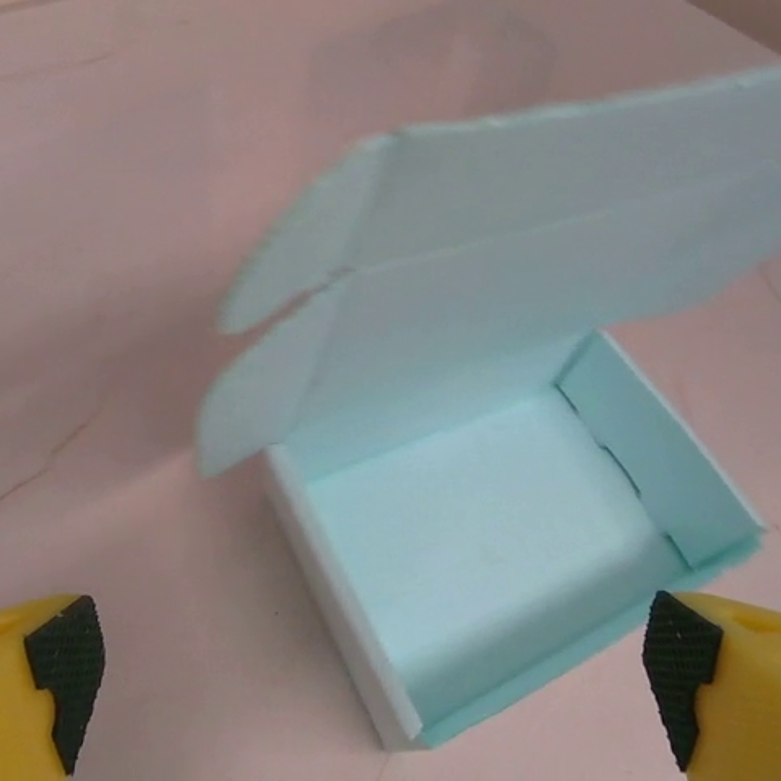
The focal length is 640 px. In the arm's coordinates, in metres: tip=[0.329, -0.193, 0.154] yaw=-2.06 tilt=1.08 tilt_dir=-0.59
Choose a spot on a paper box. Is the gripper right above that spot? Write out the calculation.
Paper box: at (490, 492)
Spot straight below the gripper: (300, 747)
Offset right in the image ≈ 0.074 m
Offset up in the image ≈ 0.095 m
Image right, in the arm's axes = (cos(yaw), sin(yaw)) = (cos(-2.06), sin(-2.06)) = (-0.470, -0.883)
Image up, in the arm's axes = (-sin(yaw), cos(yaw)) = (0.883, -0.470)
Move = offset right * image right + offset up * image up = 0.074 * (-0.470, -0.883) + 0.095 * (0.883, -0.470) = (0.049, -0.110) m
Goal = tip + move = (0.329, -0.193) + (0.049, -0.110) = (0.378, -0.303) m
Distance to move = sqrt(0.049^2 + (-0.110)^2) = 0.120 m
Lined up (within 0.02 m)? 0.120 >= 0.02, so no
